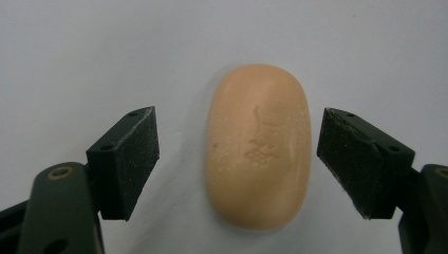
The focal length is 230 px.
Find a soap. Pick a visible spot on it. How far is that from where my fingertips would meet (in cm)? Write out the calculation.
Where the fingertips would meet: pixel (234, 117), depth ≈ 10.8 cm
Soap: pixel (259, 125), depth ≈ 12.2 cm
Ahead = object depth - fingertip depth = 12.2 - 10.8 = 1.4 cm
Right of the fingertips ≈ 1.4 cm
Down from the fingertips ≈ 0.4 cm
Distance = √(ahead² + right² + down²) = √(1.4² + 1.4² + 0.4²) = 2.0 cm
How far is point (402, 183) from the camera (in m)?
0.071
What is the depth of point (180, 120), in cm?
14.4
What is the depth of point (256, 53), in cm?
15.8
